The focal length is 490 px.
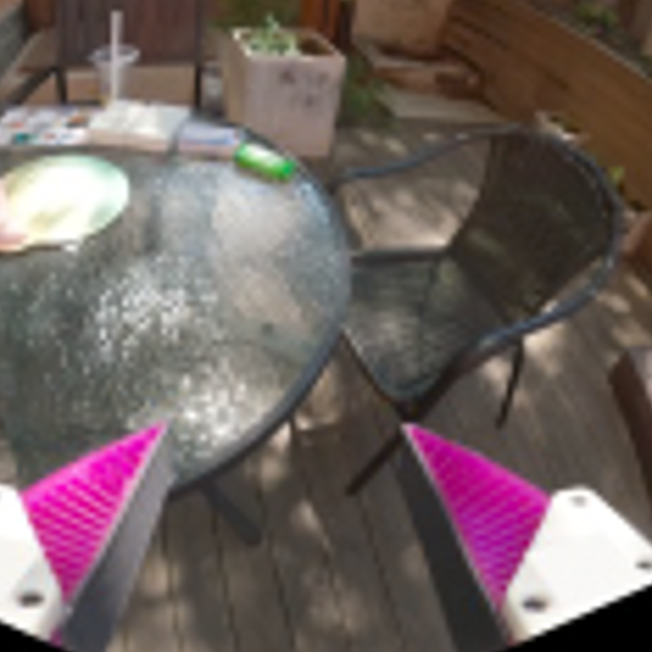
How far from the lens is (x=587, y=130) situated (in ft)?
7.639

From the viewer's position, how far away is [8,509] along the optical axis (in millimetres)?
88

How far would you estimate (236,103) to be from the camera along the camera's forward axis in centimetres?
199.8

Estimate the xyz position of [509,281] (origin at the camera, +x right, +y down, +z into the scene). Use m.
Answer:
(0.426, -0.092, 1.070)

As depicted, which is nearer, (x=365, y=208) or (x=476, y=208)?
(x=476, y=208)

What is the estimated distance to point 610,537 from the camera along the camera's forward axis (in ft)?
0.279

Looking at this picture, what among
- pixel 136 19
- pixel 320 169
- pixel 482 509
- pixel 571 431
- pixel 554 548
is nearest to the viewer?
pixel 554 548

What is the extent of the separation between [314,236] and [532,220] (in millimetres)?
623

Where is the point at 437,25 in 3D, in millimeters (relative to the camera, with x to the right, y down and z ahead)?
(947, -2345, 3279)

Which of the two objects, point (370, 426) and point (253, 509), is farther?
point (370, 426)

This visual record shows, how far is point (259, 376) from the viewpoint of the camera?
0.487m

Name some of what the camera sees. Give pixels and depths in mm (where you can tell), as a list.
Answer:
- wooden bench [610, 108]: 2125 mm
- white planter [286, 80]: 1815 mm
- round glass table [192, 331]

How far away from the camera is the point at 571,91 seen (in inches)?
92.82

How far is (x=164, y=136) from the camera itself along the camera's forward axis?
0.710 meters

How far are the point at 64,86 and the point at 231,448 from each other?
4.568 feet

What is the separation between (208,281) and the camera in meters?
0.559

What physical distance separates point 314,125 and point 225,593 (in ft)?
6.093

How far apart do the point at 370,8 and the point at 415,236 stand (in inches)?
90.11
